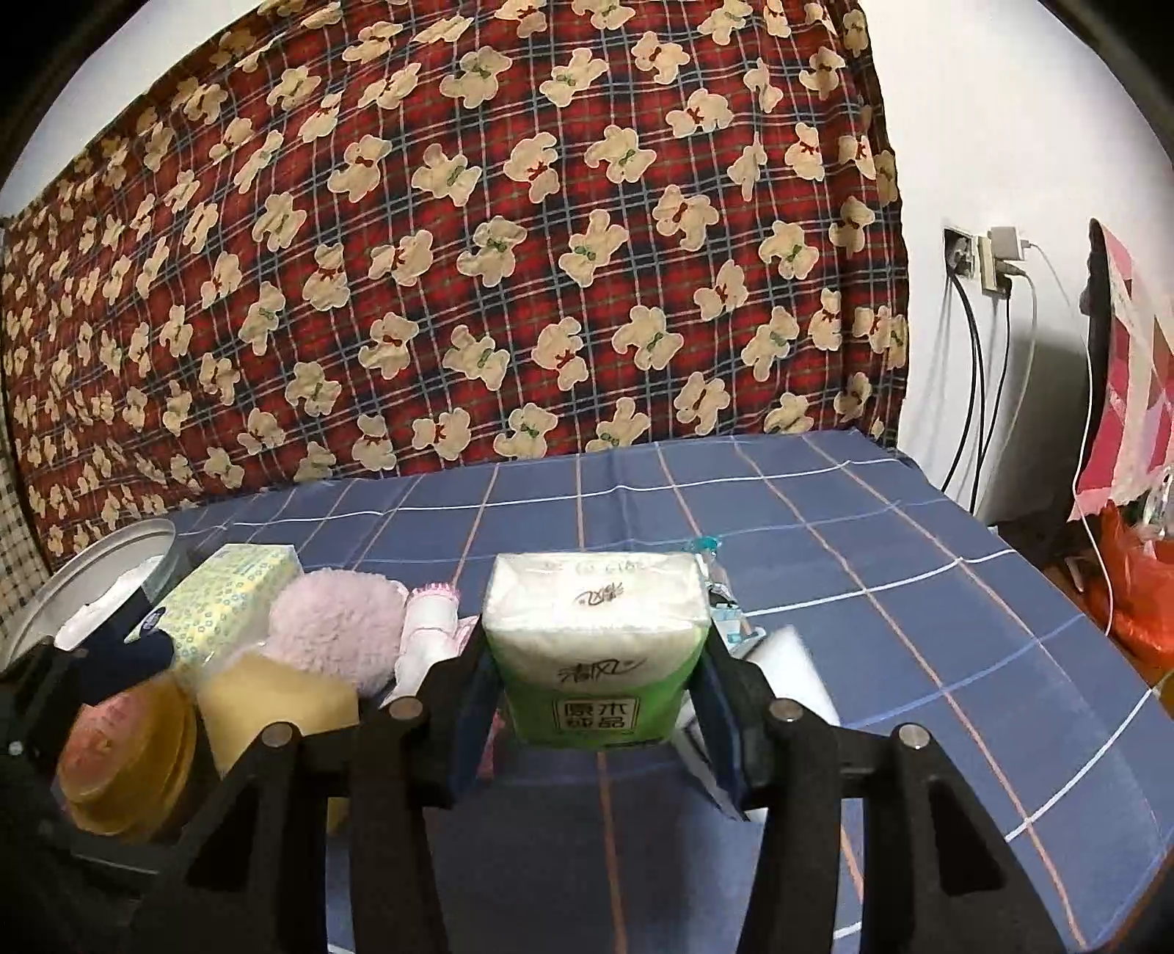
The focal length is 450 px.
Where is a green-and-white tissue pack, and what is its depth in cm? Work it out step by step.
Pixel: (596, 641)
Opposite edges: (491, 650), (701, 650)
Apparent size = 701 − 491 = 210 px
Physical size ≈ 4.6 cm
Distance = focal length × physical size / apparent size = 450 × 4.6 / 210 = 9.9 cm
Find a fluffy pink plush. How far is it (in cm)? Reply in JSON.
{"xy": [336, 621], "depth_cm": 16.3}
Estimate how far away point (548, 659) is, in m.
0.092
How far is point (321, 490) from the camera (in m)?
0.474
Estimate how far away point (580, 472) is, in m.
0.459
